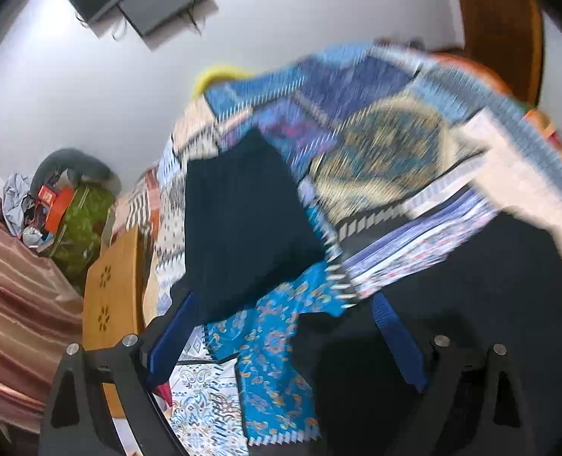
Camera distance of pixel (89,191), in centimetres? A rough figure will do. 108 cm
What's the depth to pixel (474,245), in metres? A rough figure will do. 0.15 m
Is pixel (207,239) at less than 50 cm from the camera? yes
